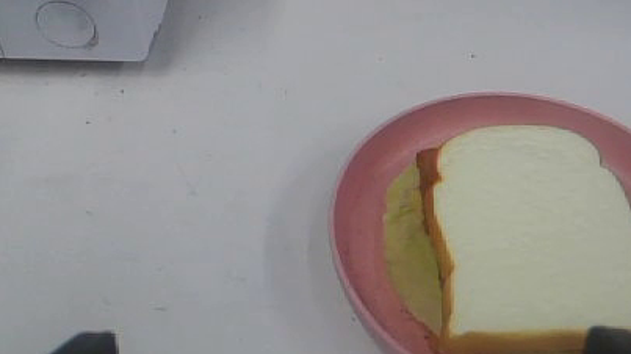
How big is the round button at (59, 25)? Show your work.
Physical span ≈ 3.5 cm
Edge pixels: (38, 25), (94, 25)
Apparent span = 94 - 38 = 56 px
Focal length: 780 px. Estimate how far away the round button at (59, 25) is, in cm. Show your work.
Distance = focal length × physical span / apparent span = 780 × 3.5 / 56 = 48.8 cm
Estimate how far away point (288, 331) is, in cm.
40.5
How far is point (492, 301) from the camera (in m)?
0.368
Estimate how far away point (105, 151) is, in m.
0.486
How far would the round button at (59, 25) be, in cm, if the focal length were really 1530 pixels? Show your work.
Distance = focal length × physical span / apparent span = 1530 × 3.5 / 56 = 95.6 cm
